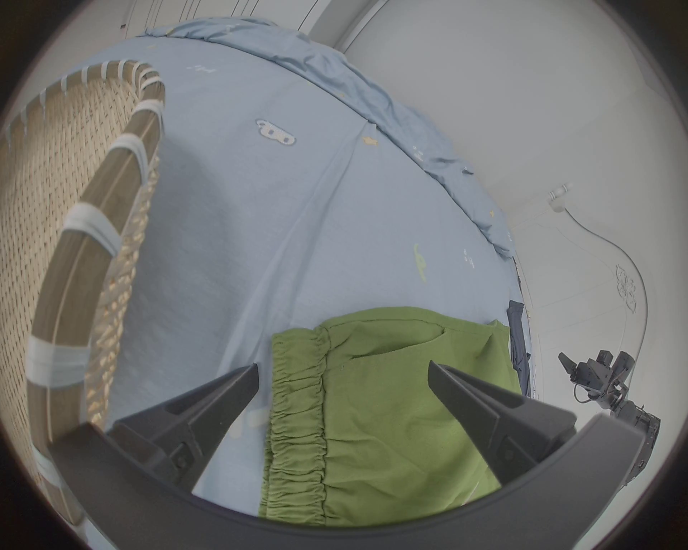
The spot at x=217, y=301 sits 3.5 in from the camera.
The distance from the camera to the spot at x=315, y=234 minus the distance to the spot at x=260, y=332 comes out to 2.0 in.
The spot at x=228, y=181 and the spot at x=315, y=234 are 3.2 in apart.
The camera sees the spot at x=228, y=181 at a depth of 4.6 in.
In camera coordinates, the spot at x=285, y=210 has a depth of 5.4 in.
